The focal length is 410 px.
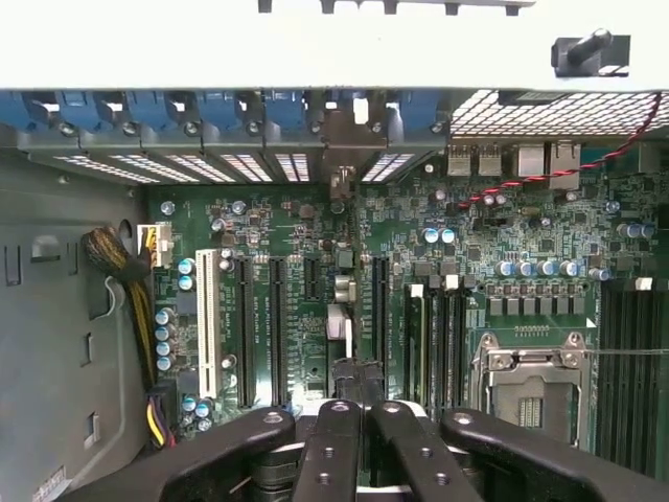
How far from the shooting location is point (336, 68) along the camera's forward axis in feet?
0.314

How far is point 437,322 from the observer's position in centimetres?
24.8

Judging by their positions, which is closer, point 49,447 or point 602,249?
point 49,447

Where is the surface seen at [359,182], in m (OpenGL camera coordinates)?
(0.015, 0.042, -0.235)

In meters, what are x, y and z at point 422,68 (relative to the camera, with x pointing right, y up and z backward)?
(0.021, 0.044, -0.097)

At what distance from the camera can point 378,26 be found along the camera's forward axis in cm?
9.6

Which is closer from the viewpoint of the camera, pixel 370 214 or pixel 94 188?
pixel 94 188

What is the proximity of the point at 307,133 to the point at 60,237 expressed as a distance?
114 mm

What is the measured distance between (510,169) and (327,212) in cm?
10.7

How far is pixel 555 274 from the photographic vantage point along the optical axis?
252 mm

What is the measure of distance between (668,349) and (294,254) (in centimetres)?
24.3

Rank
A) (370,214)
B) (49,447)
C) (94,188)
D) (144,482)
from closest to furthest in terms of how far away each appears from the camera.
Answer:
(144,482), (49,447), (94,188), (370,214)

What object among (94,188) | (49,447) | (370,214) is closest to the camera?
(49,447)

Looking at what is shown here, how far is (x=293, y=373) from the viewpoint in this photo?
0.250m

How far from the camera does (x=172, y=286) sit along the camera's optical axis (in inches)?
9.57

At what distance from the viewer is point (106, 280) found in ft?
0.637

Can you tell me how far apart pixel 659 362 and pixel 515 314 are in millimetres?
100

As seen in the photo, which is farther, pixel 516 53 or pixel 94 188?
pixel 94 188

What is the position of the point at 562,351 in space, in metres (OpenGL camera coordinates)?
(0.141, -0.059, -0.251)

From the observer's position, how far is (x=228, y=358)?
24.4cm

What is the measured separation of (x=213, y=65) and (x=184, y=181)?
144 mm

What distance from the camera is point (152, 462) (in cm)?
8.5

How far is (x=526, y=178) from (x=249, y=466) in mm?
203
